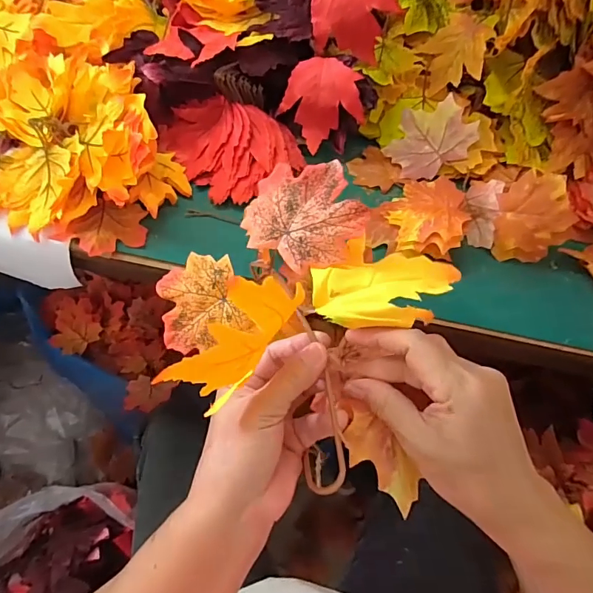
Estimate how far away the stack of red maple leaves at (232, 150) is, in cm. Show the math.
Edges: (174, 107), (251, 198)
Real size ~ 13.1 cm
Size in the image = sqrt((251 - 174)**2 + (198 - 107)**2) = 119 px
Focal length ~ 430 px
Depth = focal length * real size / size in the image = 430 * 13.1 / 119 = 47.3 cm
